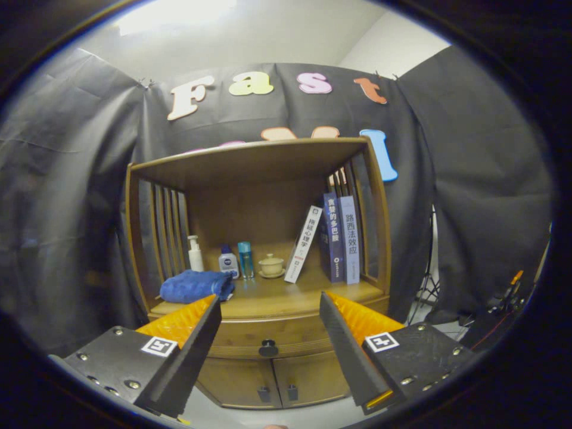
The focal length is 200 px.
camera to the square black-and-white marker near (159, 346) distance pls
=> 5.0 centimeters
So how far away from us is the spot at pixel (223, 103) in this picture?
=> 82.1 centimeters
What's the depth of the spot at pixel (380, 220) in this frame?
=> 38.1 centimeters
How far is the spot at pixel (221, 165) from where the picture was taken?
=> 44.8 centimeters
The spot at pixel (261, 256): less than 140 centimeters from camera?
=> yep
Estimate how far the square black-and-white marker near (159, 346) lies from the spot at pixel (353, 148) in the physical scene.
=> 49.1 centimeters
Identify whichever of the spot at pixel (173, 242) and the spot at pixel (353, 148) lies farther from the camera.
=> the spot at pixel (173, 242)
